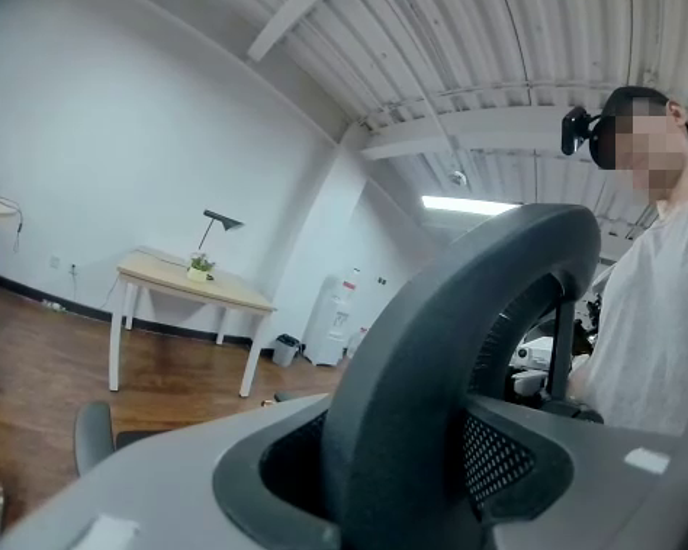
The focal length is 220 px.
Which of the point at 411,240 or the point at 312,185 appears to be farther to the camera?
the point at 411,240

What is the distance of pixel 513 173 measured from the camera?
193.0 cm

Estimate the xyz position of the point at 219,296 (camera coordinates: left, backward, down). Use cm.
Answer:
(74.3, -126.4, 12.0)

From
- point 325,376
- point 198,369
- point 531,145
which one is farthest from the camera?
point 325,376

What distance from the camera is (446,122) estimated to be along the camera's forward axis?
1684 millimetres

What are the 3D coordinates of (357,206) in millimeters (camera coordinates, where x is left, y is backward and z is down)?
(-176, -3035, -963)

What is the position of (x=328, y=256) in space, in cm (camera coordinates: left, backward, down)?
(18.4, -264.5, -22.6)

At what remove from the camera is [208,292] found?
48.18 inches

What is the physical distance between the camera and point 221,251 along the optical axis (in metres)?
2.11

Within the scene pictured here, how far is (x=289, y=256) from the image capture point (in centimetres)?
235.9

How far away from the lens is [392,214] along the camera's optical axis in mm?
3507

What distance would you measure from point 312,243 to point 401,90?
1.81 metres

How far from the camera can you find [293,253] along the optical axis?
7.710 ft

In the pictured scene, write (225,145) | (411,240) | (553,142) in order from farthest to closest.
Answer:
(411,240)
(225,145)
(553,142)

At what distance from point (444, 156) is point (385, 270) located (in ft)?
6.68

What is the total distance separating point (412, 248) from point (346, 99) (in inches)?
109.42

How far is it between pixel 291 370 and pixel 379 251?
222.8 cm

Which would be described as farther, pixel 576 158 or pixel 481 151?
pixel 481 151

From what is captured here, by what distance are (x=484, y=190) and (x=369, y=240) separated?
182.0 centimetres

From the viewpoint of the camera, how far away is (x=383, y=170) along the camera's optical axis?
307.1cm

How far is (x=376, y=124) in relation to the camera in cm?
235.7

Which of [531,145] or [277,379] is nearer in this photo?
[531,145]

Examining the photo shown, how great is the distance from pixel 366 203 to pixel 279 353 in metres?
2.28
